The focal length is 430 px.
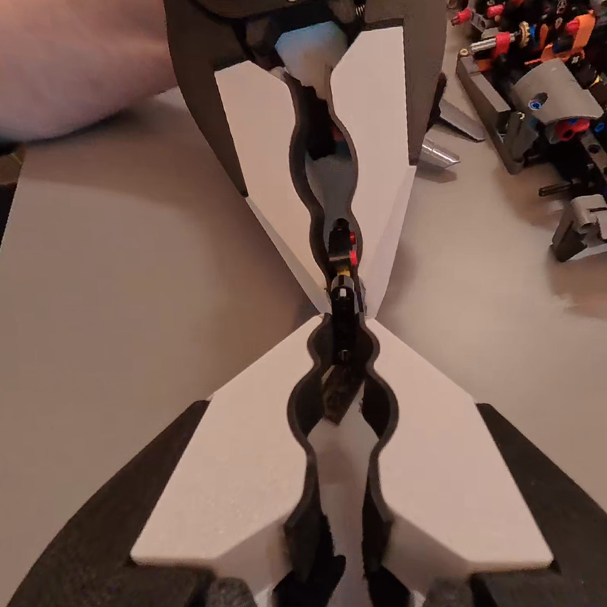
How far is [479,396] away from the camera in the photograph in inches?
7.30

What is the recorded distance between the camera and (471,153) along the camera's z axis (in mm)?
264

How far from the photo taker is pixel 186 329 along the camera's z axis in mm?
237

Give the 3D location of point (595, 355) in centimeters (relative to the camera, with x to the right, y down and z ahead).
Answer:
(13.7, 2.5, 18.4)

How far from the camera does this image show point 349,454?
184 millimetres

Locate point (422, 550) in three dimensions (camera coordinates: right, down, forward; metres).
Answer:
(0.019, 0.039, 0.061)

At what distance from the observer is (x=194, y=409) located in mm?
92

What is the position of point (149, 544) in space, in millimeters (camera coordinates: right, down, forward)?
(-23, 37, 63)

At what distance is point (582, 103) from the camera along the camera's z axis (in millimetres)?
202

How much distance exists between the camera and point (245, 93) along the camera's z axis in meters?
0.161

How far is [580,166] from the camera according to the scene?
0.726 ft

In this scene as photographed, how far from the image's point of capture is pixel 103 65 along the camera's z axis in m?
0.286
